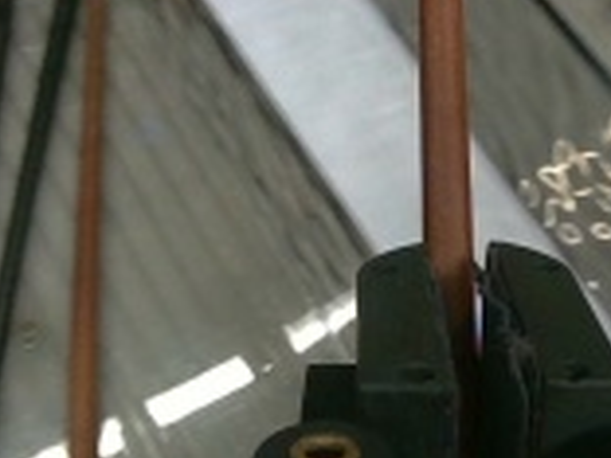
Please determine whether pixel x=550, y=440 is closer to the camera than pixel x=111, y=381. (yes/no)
Yes.
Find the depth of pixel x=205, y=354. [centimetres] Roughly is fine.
Approximately 24 centimeters.
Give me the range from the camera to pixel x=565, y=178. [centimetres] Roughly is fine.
Approximately 23 centimeters.
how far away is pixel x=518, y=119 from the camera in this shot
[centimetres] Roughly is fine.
Approximately 24 centimeters.
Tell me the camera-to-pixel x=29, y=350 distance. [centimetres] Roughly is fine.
Approximately 25 centimeters.
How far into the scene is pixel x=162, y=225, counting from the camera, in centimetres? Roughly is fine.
Approximately 26 centimeters.
